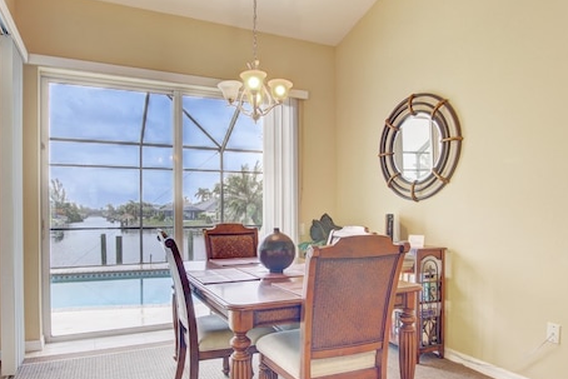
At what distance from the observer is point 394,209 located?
364cm

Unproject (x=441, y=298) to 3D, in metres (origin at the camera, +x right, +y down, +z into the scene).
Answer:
(1.19, 0.84, 3.10)

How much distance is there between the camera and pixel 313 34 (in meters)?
4.30

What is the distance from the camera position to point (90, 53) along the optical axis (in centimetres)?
338

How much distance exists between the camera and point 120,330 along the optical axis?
11.5 ft

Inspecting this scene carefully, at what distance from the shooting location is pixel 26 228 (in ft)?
10.2

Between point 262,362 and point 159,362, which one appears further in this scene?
point 159,362

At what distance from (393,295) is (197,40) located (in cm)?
304

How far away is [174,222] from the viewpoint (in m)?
3.75

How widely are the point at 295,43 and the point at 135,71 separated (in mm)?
1692

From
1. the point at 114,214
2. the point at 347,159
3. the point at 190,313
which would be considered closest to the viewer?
the point at 190,313

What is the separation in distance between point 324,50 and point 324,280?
344 centimetres

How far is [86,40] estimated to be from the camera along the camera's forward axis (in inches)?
133

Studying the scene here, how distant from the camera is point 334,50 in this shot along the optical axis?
14.9ft

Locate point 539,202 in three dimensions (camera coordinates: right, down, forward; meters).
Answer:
(1.55, 0.08, 2.53)

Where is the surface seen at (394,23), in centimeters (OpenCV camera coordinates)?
(97, -146, 373)

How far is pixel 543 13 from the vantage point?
8.45ft

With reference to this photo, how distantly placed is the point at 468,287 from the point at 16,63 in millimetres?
3655

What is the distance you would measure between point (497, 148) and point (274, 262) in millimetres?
1696

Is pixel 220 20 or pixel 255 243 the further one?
pixel 220 20

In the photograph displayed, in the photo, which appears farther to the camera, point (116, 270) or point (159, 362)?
point (116, 270)

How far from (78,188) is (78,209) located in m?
0.19

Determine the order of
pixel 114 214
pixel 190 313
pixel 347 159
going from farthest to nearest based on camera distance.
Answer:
pixel 347 159 → pixel 114 214 → pixel 190 313
